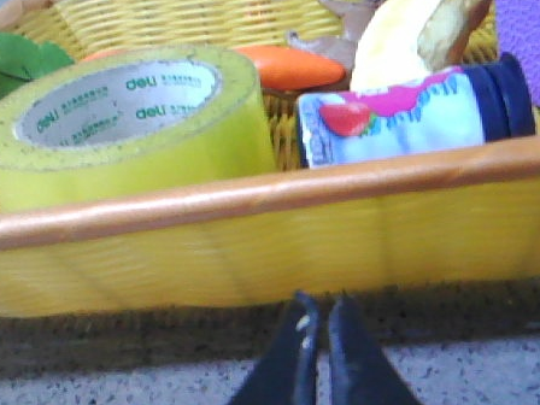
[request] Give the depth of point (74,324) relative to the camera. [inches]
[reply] About 9 inches.
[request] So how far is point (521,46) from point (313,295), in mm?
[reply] My estimate is 155 millimeters.
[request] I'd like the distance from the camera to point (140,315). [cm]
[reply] Roughly 22 centimeters from the viewpoint.
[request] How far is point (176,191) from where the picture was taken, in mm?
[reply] Looks like 143 millimeters.
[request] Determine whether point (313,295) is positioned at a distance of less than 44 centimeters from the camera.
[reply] Yes.
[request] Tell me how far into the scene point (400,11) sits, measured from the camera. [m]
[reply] The depth is 0.29 meters.
